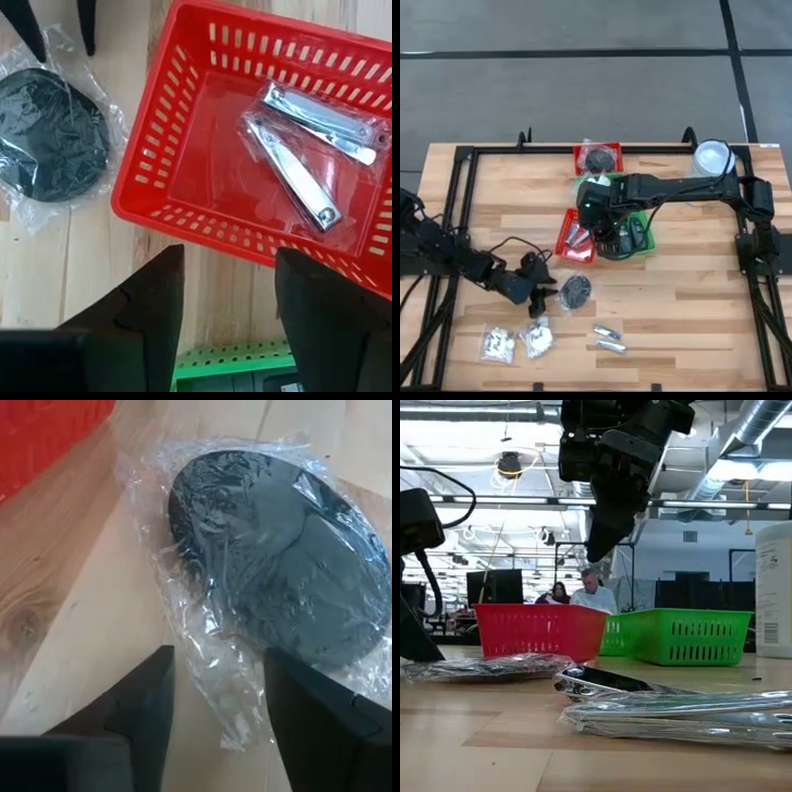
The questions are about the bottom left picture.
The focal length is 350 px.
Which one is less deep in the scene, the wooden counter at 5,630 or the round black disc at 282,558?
the wooden counter
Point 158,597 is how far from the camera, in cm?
~11.2 cm
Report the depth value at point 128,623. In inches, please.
~4.2 in
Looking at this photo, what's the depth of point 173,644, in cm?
~10.7 cm
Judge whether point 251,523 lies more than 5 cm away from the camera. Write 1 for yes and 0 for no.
1
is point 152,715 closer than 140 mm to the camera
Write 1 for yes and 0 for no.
1
